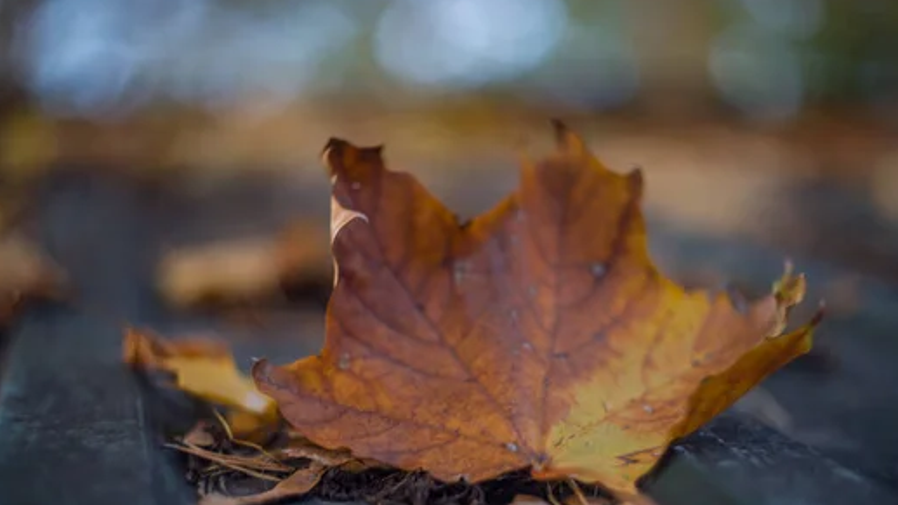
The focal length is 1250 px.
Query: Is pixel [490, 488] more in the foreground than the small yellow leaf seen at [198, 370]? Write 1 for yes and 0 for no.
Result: 1
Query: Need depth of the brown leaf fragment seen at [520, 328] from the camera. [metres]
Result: Close to 0.231 metres.
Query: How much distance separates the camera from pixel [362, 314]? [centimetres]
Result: 22.3 centimetres.
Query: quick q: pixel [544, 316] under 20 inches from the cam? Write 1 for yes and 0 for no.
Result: 1
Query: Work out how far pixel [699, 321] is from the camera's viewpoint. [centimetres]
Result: Looks like 23.0 centimetres.
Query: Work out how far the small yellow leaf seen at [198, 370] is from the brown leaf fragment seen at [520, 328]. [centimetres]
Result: roughly 6.6 centimetres
